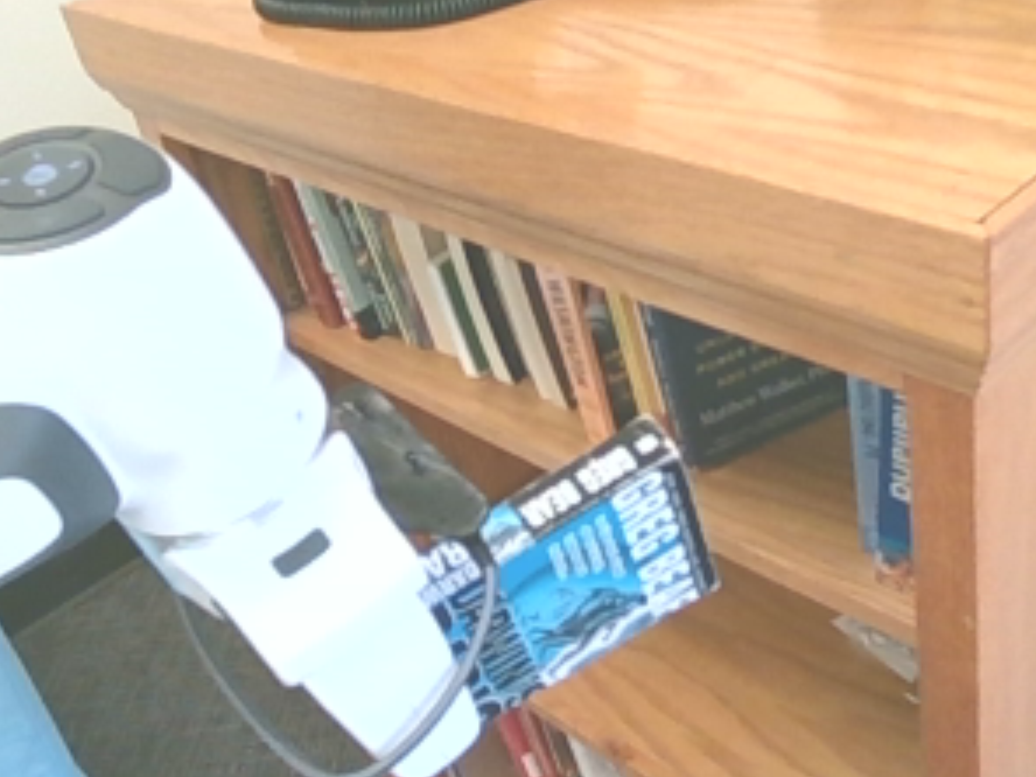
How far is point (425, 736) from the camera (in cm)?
52.0
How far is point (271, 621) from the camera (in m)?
0.48
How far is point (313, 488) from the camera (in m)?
0.50
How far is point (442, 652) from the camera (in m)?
0.51
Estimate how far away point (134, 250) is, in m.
0.42
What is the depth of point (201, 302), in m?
0.44
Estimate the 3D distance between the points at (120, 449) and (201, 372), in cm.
3.8
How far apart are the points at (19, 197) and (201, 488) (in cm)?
11.8
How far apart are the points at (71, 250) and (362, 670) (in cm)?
18.1
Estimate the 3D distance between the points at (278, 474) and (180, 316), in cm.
7.8
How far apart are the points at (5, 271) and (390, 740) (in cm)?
21.6
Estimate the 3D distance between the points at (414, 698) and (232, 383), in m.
0.14
